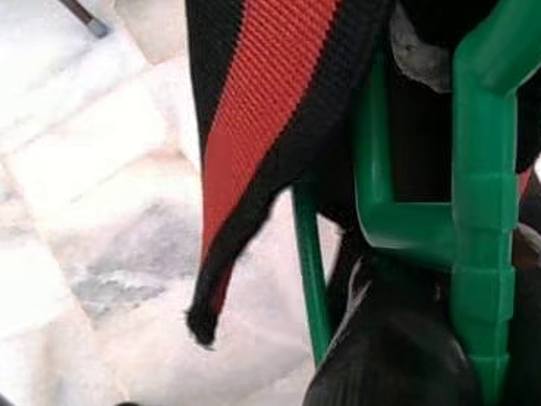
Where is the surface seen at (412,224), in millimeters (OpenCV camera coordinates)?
(17, 3, 71)

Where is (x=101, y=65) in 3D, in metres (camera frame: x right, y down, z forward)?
(-0.276, -0.227, 1.051)

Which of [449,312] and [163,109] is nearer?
[449,312]

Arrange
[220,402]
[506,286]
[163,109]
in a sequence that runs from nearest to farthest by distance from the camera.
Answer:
[506,286] → [220,402] → [163,109]

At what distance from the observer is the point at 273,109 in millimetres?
82

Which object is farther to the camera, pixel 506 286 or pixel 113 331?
pixel 113 331

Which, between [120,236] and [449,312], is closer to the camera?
[449,312]

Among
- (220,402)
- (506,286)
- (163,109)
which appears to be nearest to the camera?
(506,286)

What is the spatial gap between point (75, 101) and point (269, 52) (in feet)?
3.296

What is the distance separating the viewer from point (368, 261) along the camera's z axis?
77mm

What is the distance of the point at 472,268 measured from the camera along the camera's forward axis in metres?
0.058

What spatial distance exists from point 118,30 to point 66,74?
0.380ft

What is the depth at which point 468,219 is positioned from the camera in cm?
5.8

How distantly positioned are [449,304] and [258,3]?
46mm

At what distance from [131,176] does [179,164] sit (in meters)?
0.075

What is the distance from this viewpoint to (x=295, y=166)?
80 mm

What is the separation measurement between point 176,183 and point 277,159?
2.817 feet

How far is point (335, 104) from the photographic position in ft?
0.233

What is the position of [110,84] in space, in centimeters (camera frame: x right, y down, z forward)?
(-25.8, -19.2, 103.0)

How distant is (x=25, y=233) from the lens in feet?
3.034

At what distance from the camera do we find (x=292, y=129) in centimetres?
7.9

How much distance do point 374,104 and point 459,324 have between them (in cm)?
3.7

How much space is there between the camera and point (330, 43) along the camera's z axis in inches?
2.77
